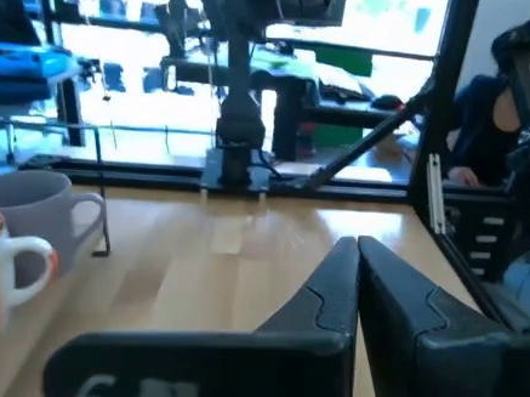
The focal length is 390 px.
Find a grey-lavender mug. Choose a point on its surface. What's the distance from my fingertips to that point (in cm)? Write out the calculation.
Where the fingertips would meet: pixel (354, 251), depth: about 11.0 cm
Grey-lavender mug: pixel (29, 208), depth: about 36.8 cm
Ahead = object depth - fingertip depth = 36.8 - 11.0 = 25.8 cm
Right of the fingertips: about -28.3 cm
Down from the fingertips: about 0.5 cm
Distance = sqrt(ahead^2 + right^2 + down^2) = sqrt(25.8^2 + (-28.3)^2 + 0.5^2) = 38.3 cm
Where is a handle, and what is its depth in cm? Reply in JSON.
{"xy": [21, 244], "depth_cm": 33.1}
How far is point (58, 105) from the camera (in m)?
2.251
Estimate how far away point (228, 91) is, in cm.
69.4
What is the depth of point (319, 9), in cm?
42.1
